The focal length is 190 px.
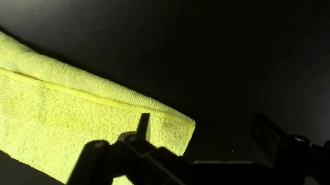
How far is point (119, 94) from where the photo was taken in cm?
18.9

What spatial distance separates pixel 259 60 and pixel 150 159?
0.135m

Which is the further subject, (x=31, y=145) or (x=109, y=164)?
(x=31, y=145)

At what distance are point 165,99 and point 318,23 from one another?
14.3 centimetres

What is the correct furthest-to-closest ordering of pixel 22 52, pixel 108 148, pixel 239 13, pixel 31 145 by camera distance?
pixel 31 145
pixel 22 52
pixel 239 13
pixel 108 148

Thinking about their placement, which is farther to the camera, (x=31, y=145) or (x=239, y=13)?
(x=31, y=145)

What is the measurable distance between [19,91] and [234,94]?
22.0 centimetres

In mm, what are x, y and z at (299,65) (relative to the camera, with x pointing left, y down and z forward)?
(-118, -25, 167)

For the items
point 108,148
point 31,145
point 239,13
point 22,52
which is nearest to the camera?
point 108,148

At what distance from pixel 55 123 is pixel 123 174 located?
0.131 m

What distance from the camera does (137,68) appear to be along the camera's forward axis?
0.604 ft

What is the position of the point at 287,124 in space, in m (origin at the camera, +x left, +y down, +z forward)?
(-0.126, 0.032, 0.196)

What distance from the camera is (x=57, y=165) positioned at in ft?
0.836

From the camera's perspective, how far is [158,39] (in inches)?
6.64

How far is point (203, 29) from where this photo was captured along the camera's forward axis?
161 millimetres

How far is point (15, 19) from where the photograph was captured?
174 mm

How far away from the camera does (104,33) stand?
0.171 m

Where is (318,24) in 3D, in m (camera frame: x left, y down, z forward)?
(-0.121, -0.055, 0.150)

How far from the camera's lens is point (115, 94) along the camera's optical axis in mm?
189

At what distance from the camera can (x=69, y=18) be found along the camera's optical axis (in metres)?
0.168

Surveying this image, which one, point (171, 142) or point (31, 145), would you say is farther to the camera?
point (31, 145)

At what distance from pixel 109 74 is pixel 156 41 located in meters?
0.059

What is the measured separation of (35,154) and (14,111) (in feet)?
0.255
